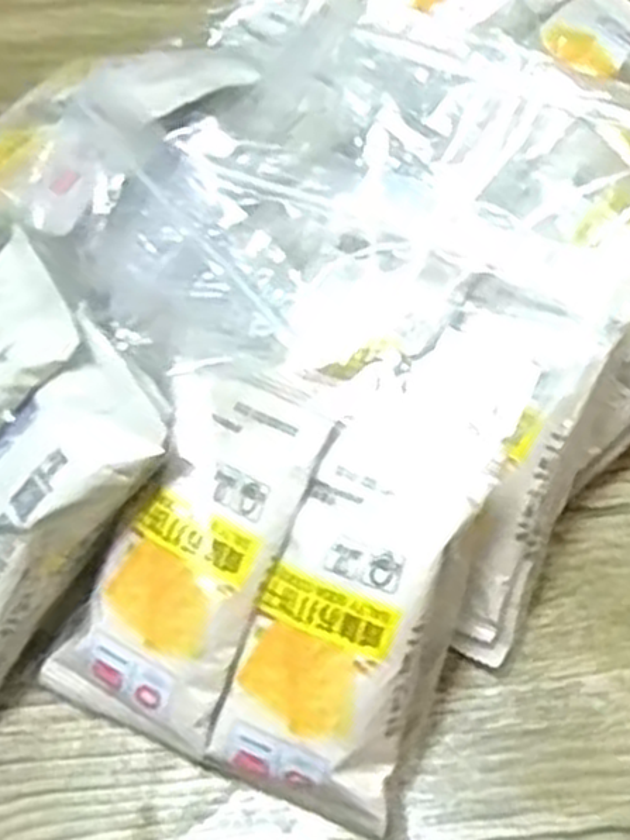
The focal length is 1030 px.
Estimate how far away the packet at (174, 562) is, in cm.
34.0
